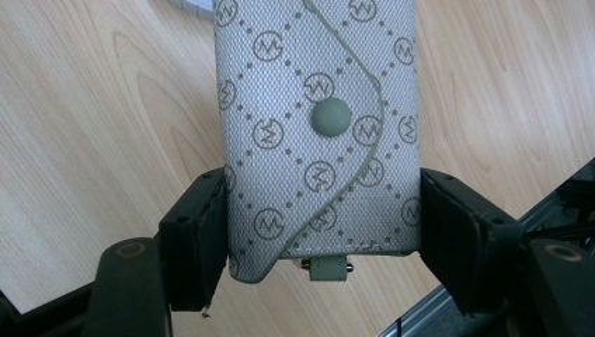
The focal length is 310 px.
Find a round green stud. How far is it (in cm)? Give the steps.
Position in the image: (331, 114)
Edges: (312, 117), (351, 117)
Apparent size = 351 − 312 = 39 px
Real size ≈ 1.0 cm
Distance = focal length × real size / apparent size = 310 × 1.0 / 39 = 7.9 cm
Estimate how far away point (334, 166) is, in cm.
8.3
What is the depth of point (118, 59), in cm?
19.1
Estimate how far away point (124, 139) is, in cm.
19.4
